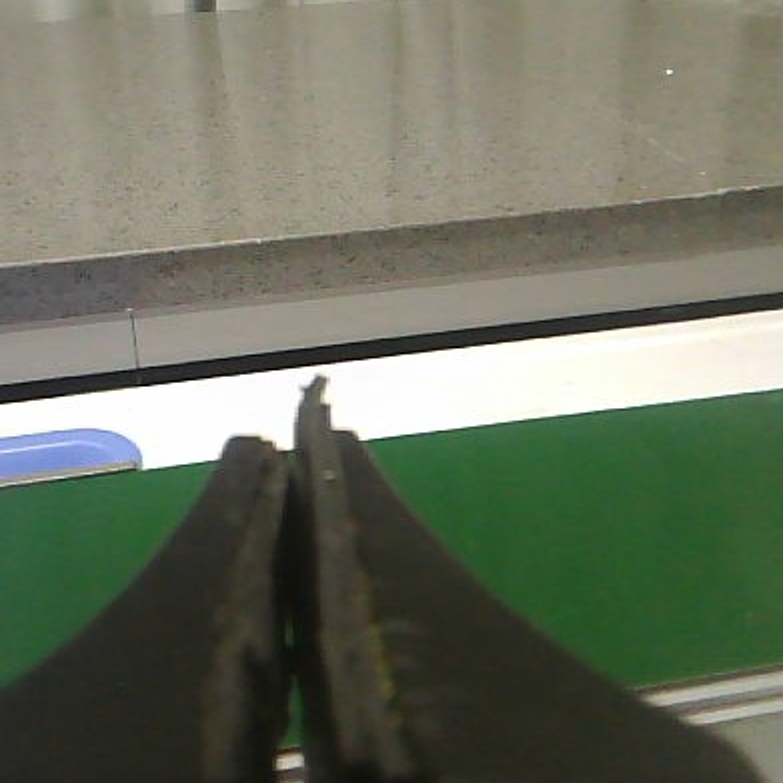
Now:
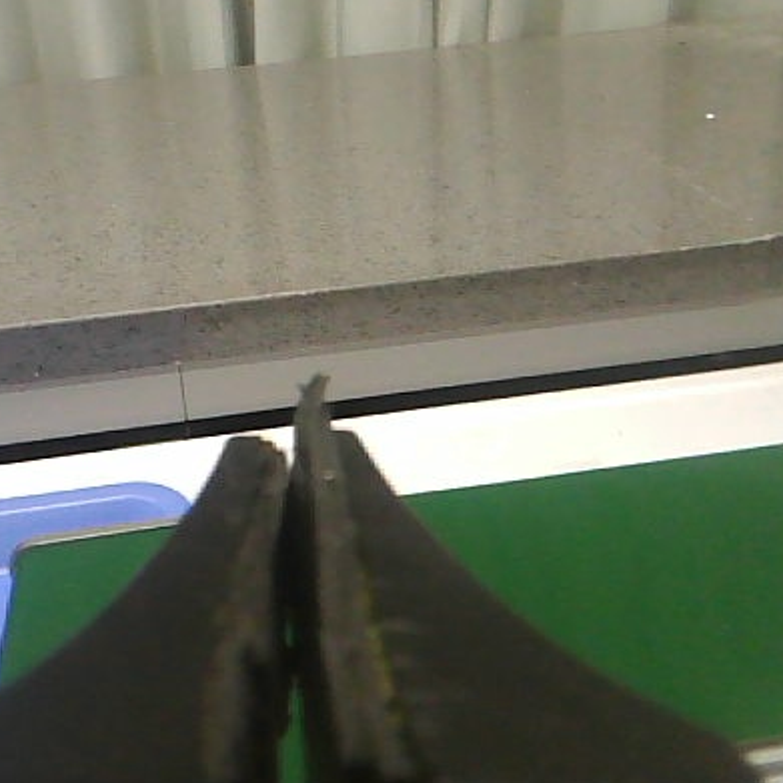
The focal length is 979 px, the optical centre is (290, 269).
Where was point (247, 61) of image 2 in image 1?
[207, 7]
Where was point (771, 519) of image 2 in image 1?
[714, 466]
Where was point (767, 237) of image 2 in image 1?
[720, 191]
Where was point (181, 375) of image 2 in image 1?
[133, 322]
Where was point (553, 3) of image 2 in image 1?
out of view
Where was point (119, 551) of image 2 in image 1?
[63, 496]
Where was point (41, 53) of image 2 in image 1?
out of view
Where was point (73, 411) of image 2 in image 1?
[21, 358]
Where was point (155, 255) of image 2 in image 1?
[107, 200]
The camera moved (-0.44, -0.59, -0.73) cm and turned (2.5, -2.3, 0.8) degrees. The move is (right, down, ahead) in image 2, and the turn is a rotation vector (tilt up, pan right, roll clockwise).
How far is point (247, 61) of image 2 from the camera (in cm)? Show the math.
Same point in image 1: (207, 7)
Lens distortion: small
Without the rotation = (207, 7) rotated by (-2.5, 2.3, -0.8) degrees = (244, 54)
Disparity in y = 54 − 61 = -7 px, too small to triangulate
Depth ≈ 120.4 cm
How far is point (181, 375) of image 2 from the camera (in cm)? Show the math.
Same point in image 1: (133, 322)
Lens distortion: small
Without the rotation = (133, 322) rotated by (-2.5, 2.3, -0.8) degrees = (174, 366)
Disparity in y = 366 − 375 = -9 px, too small to triangulate
Depth ≈ 61.8 cm
